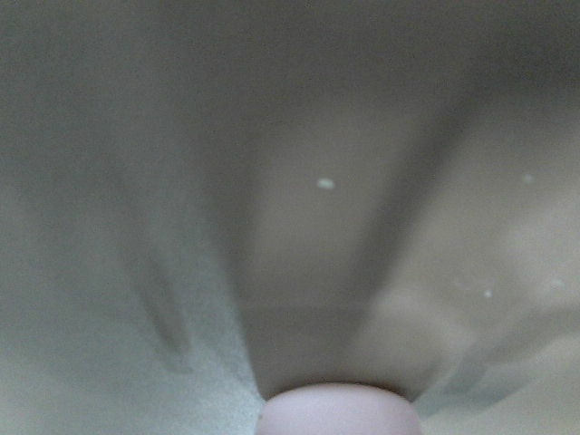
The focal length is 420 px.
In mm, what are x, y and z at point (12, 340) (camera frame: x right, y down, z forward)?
(-78, 35, 117)

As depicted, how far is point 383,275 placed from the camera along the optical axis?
0.288 feet

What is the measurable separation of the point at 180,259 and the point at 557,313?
0.288 ft

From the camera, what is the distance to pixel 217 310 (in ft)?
0.331

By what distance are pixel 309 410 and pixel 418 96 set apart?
10.7 centimetres

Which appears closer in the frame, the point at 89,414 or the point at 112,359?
the point at 112,359

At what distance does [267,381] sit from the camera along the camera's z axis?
0.138 m

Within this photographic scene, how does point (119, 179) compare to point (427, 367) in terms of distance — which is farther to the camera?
point (427, 367)

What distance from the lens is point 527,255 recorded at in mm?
81

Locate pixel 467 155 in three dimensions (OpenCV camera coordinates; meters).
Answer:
(0.026, -0.009, 0.063)

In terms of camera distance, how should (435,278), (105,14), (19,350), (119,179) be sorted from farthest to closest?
(19,350)
(435,278)
(119,179)
(105,14)

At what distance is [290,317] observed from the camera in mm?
103

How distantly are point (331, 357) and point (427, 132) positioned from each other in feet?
0.268

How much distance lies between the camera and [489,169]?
65 millimetres

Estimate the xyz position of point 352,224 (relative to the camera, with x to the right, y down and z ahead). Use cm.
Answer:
(1.1, 0.1, 7.5)

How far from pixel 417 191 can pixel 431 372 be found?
83 mm

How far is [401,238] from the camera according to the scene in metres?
0.078

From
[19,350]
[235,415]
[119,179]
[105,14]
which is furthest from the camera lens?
[235,415]

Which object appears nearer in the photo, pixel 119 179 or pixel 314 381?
pixel 119 179

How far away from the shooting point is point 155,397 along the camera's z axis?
6.08 inches

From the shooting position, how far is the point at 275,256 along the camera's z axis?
0.083 meters

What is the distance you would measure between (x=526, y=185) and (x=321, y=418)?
0.094 m

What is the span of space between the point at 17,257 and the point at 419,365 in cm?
10.8
